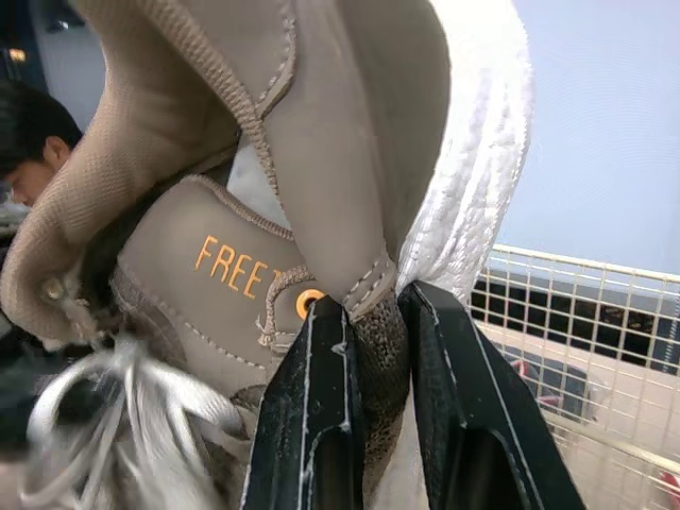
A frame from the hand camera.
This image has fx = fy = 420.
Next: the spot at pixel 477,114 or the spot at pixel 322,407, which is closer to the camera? The spot at pixel 322,407
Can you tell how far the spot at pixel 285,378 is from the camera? 6.9 cm
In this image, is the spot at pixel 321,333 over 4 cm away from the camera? Yes
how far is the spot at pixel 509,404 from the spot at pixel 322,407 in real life 2.8 cm
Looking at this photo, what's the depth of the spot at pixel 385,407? 8.6 cm
